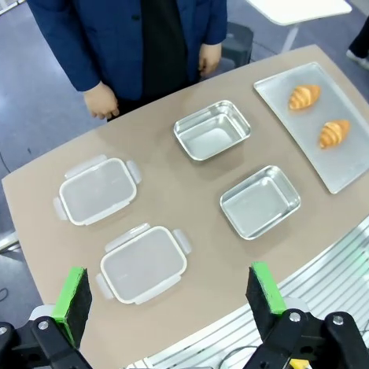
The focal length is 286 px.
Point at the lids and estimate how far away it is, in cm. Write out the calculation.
Location: (143, 264)
Endpoints: (100, 287), (186, 239)
Span in the image = √((186 − 100)² + (287 − 239)²) = 98 px
Physical span ≈ 23.8 cm
Distance = focal length × physical span ÷ span in the image = 286 × 23.8 ÷ 98 = 69.5 cm
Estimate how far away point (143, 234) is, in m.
0.681
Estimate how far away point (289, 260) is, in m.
0.660
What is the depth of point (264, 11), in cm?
95.3
